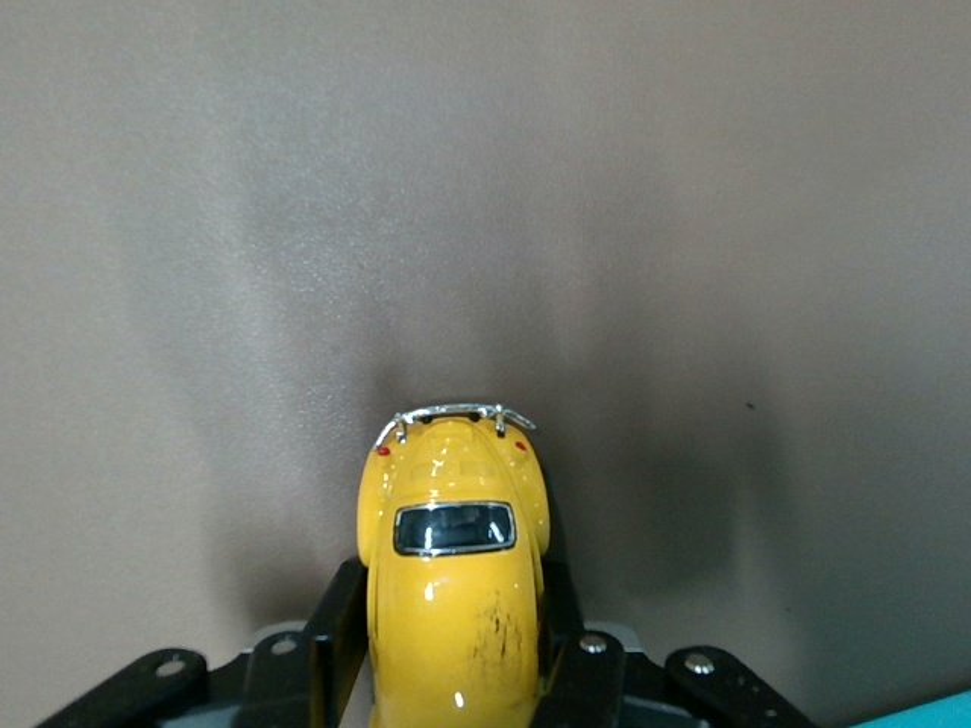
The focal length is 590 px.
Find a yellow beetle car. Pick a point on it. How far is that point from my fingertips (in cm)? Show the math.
Where the fingertips would meet: pixel (453, 592), depth ≈ 16.4 cm
Yellow beetle car: pixel (452, 508), depth ≈ 12.6 cm
Forward = object depth - fingertip depth = 12.6 - 16.4 = -3.8 cm
Right of the fingertips ≈ 0.2 cm
Down from the fingertips ≈ -3.3 cm
Straight-line distance = √(forward² + right² + down²) = √((-3.8)² + 0.2² + (-3.3)²) = 5.0 cm
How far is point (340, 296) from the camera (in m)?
0.146
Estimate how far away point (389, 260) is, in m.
0.147
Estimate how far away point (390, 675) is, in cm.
11.8
